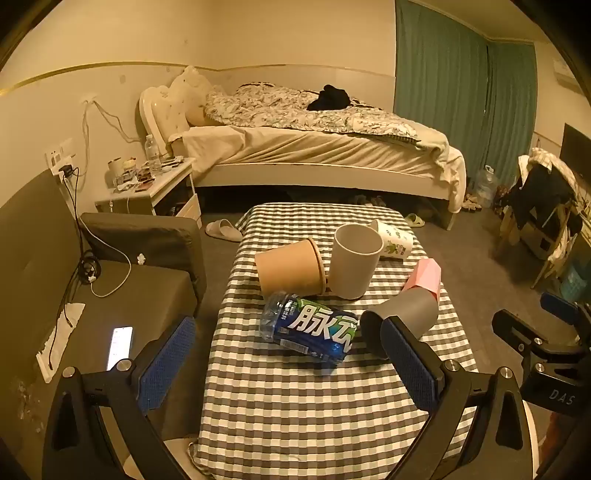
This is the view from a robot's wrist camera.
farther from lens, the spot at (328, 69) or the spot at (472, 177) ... the spot at (472, 177)
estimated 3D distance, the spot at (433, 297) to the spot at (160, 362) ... 31.9 cm
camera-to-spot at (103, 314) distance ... 51.0 cm
